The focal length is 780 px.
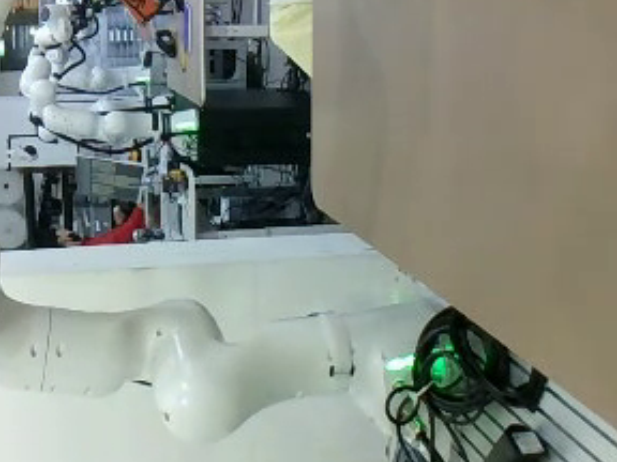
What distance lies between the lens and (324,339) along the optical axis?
100.4cm

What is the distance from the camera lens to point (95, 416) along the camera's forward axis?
5.649ft

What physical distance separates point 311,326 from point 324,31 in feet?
1.353

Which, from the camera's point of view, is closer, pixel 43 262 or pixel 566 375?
pixel 566 375

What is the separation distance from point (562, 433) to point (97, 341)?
567 millimetres

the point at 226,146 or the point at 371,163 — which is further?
the point at 226,146

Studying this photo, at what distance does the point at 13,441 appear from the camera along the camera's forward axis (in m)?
1.676

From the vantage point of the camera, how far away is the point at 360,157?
0.971m

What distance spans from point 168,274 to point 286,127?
1132 mm

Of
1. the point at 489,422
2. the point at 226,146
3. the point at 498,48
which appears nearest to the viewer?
the point at 498,48

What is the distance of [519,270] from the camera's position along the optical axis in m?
0.638

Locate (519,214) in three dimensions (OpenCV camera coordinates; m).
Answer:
(0.177, -0.014, 0.634)

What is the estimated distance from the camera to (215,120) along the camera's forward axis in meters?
2.684

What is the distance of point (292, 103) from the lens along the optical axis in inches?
110.60

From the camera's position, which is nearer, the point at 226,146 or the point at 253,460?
the point at 253,460

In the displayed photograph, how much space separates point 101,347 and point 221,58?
8.063 ft

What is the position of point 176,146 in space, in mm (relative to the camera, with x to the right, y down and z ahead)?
(-445, -289, 2595)

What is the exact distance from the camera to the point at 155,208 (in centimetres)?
298.4

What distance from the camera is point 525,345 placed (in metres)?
0.629

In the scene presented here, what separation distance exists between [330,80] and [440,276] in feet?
1.271

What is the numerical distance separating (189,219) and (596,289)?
88.92 inches

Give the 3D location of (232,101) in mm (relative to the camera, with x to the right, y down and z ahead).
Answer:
(-270, -467, 2748)

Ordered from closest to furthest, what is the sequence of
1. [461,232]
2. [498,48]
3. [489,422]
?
[498,48], [461,232], [489,422]
